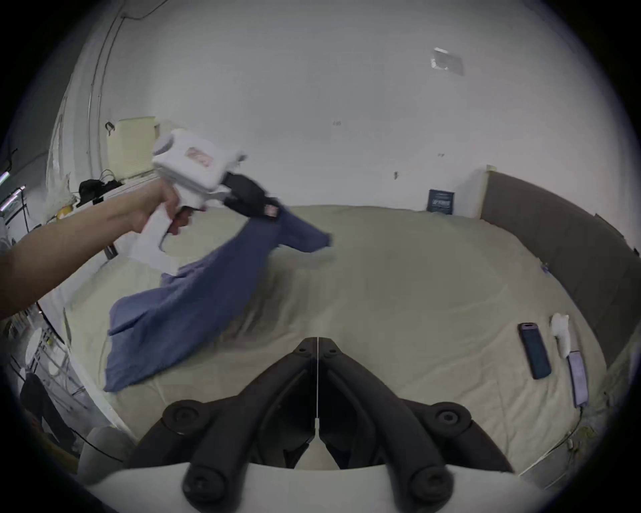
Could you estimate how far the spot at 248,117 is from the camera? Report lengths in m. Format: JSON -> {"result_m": 0.88}
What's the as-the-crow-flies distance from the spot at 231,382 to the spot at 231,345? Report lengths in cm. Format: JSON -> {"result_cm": 7}
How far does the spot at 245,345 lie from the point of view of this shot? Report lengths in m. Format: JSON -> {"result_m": 0.30}
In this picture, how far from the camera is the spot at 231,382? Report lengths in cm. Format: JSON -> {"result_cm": 24}
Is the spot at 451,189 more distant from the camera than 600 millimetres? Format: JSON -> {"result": true}
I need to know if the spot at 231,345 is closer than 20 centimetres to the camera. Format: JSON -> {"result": false}
